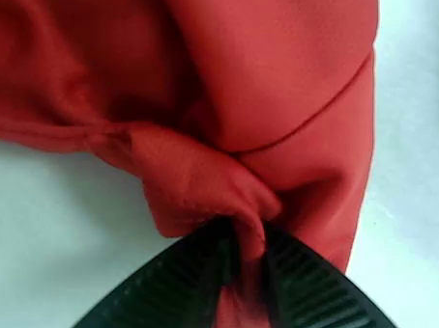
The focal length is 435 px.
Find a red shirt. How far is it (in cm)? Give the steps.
Location: (241, 51)
Edge pixels: (8, 141), (372, 141)
Span in pixels = 372 - 8 = 364 px
Real span ≈ 10.0 cm
Distance from the camera = focal length × real span / span in pixels = 435 × 10.0 / 364 = 12.0 cm
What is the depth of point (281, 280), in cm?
10.2
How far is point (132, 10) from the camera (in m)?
0.115
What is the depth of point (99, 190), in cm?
12.3
